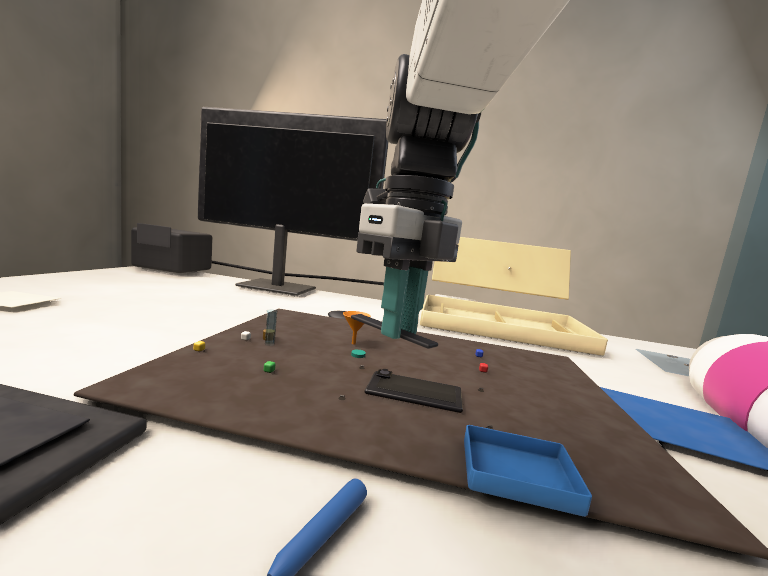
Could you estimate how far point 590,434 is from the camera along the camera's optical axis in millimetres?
548

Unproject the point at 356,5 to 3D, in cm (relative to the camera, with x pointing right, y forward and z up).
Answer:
(-16.5, 203.4, 169.2)

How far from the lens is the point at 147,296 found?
111.4cm

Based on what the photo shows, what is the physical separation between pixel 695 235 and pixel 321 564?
8.024ft

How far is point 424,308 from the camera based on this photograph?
1.175 meters

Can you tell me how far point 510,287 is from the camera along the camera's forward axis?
142.0 cm

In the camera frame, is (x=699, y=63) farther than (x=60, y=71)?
No

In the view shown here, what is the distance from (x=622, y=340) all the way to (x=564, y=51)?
1.613 m

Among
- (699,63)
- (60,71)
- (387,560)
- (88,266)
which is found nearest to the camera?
(387,560)

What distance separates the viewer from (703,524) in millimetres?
383

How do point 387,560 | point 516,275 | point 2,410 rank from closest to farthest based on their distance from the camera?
point 387,560, point 2,410, point 516,275

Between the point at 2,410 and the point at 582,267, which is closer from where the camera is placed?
the point at 2,410

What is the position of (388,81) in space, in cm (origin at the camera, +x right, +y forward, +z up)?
(2.7, 206.1, 125.4)

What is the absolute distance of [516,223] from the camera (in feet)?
6.703

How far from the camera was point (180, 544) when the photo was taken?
0.308 metres

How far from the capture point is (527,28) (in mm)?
185

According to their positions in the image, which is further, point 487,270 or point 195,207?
point 195,207

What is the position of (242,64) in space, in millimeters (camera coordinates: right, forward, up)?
(-920, 2206, 1452)

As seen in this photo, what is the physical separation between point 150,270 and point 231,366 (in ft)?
4.030

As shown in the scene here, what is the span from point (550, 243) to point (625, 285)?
0.489 m

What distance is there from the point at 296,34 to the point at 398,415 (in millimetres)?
2453

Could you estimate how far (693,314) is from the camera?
194.2cm

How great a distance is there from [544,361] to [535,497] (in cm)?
56.6
